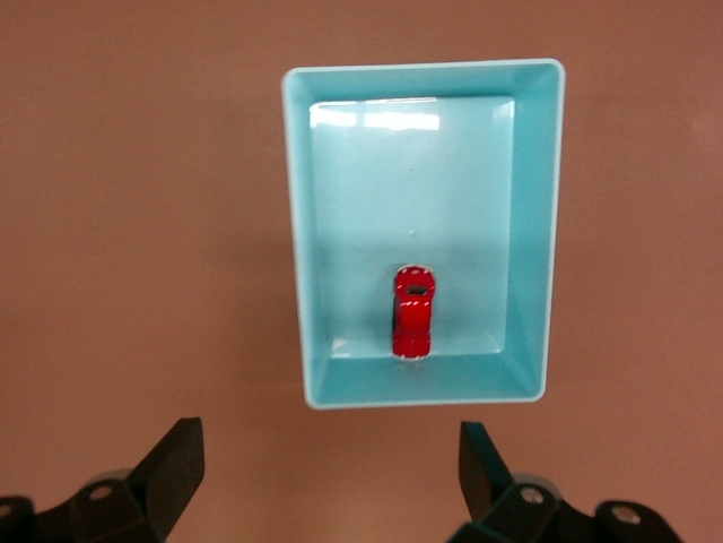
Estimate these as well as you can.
From the viewpoint of this photo, the box at [296, 226] is 16 inches away.
The toy at [415, 311] is located 12 inches from the end effector's fingertips.
In the left-right direction, the box at [296, 226] is displaced from the claw by 2 inches left.
Seen from the wrist camera, the box at [296, 226] sits off the gripper axis vertically, at 3 inches up.
